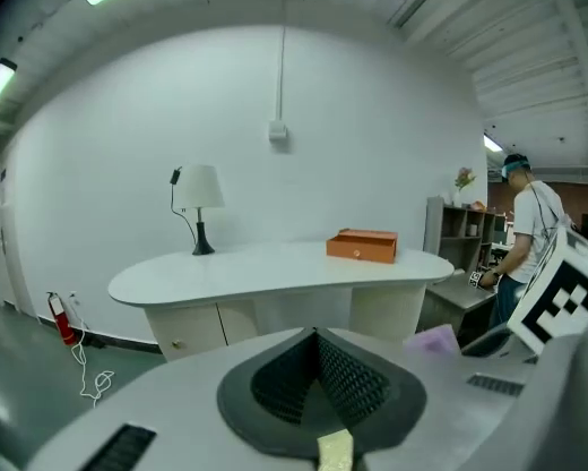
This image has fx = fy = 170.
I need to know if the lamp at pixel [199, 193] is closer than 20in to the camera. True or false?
false
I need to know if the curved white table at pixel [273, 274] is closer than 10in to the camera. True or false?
false
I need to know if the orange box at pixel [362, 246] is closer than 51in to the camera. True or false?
true
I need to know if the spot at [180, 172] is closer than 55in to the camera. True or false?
true
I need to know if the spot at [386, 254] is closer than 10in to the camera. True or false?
false
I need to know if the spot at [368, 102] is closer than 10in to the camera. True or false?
false
